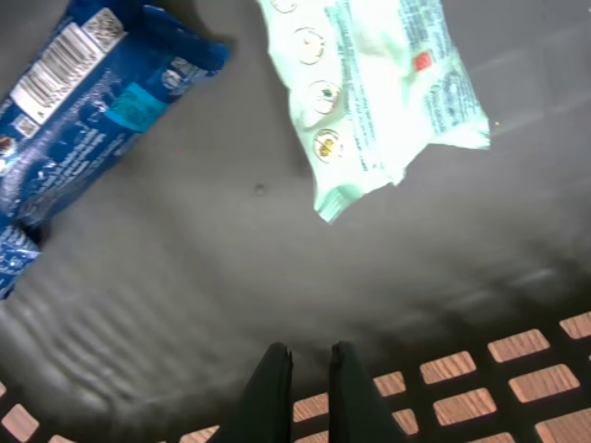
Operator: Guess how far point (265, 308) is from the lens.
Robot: about 0.220 m
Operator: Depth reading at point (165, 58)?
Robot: about 0.154 m
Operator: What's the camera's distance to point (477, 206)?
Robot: about 0.194 m
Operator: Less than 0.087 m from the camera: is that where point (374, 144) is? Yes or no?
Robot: no
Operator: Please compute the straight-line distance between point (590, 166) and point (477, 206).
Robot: about 0.055 m
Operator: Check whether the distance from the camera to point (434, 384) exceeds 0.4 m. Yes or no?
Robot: no
